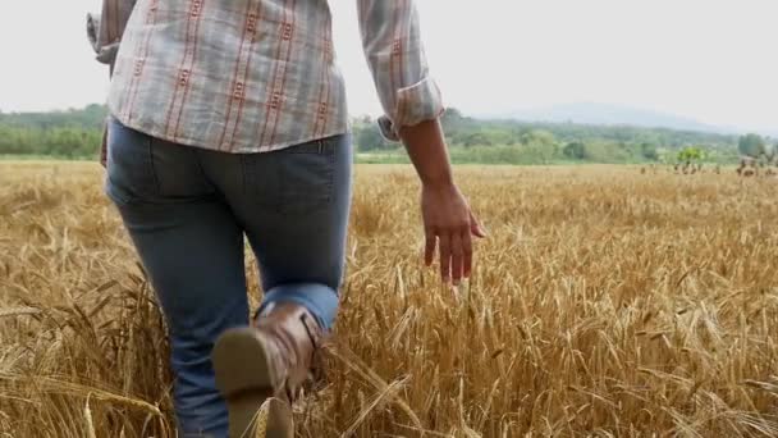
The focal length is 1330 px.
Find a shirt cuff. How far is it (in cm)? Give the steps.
Position in the image: (412, 108)
Opposite edges: (381, 133), (439, 89)
Size in pixels = √((439 − 381)² + (133 − 89)²) = 73 px
Real size ≈ 12.3 cm
Distance = focal length × real size / size in pixels = 1330 × 12.3 / 73 = 224.1 cm
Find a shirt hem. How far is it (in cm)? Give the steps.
Position in the image: (220, 149)
Opposite edges: (110, 113), (346, 133)
Size in pixels = √((346 − 110)² + (133 − 113)²) = 237 px
Real size ≈ 39.1 cm
Distance = focal length × real size / size in pixels = 1330 × 39.1 / 237 = 219.4 cm
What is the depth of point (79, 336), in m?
2.704
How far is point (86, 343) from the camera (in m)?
2.676
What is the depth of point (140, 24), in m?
2.270
